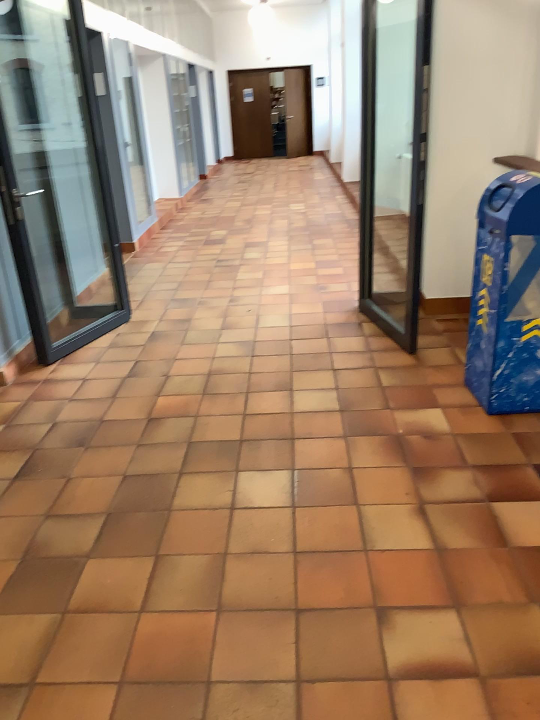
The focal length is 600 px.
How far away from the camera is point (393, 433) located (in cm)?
277

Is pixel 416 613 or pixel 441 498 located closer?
pixel 416 613

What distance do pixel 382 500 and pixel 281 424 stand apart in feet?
2.36

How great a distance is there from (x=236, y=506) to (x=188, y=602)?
49cm

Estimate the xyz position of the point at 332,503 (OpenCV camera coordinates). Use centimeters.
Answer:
(25, 59, 233)

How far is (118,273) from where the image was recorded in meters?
4.38

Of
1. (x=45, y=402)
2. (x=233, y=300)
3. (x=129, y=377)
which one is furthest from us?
(x=233, y=300)

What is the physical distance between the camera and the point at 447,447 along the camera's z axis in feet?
8.65

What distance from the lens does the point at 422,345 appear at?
3.66 m

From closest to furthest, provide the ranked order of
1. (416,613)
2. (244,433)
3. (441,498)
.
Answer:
(416,613), (441,498), (244,433)

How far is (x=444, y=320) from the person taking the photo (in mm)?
3996

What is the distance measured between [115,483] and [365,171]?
8.79ft

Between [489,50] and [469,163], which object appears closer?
[489,50]

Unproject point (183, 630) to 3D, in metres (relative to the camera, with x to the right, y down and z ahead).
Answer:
(-0.26, 0.84, 1.81)

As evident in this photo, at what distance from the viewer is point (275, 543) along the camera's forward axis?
214 centimetres

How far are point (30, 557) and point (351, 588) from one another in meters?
1.14

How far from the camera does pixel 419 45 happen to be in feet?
9.69

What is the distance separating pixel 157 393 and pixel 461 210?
2.33 m

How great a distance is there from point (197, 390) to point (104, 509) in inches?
40.3

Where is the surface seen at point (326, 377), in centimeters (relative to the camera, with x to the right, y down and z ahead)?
(32, 14, 334)

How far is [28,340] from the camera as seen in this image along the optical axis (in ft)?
11.9

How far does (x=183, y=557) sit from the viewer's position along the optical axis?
6.87 feet

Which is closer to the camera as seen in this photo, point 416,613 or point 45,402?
point 416,613
